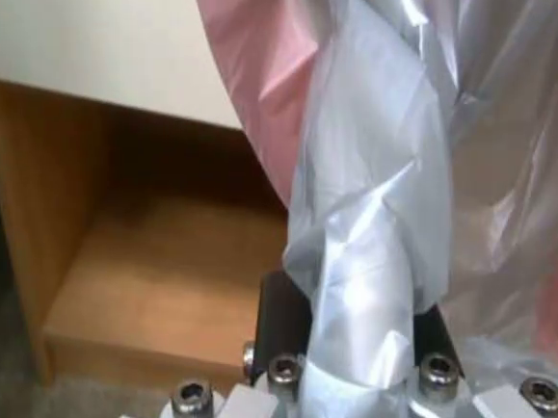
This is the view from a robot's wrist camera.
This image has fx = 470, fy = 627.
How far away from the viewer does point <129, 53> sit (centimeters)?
It's roughly 32.5 cm from the lens.

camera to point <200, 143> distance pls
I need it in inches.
Close to 27.7 in.

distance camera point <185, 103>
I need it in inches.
I'd estimate 13.4 in.

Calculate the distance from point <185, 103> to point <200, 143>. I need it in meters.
roughly 0.367 m

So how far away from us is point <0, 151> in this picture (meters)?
Close to 0.368 m.

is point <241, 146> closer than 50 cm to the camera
No

